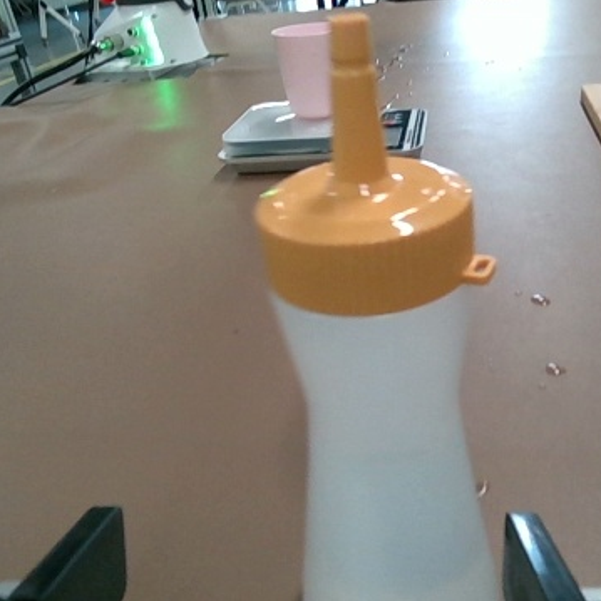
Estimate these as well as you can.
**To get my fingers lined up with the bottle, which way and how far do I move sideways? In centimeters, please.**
1.2 centimeters right

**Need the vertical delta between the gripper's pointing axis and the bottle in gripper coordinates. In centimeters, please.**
7.4 centimeters up

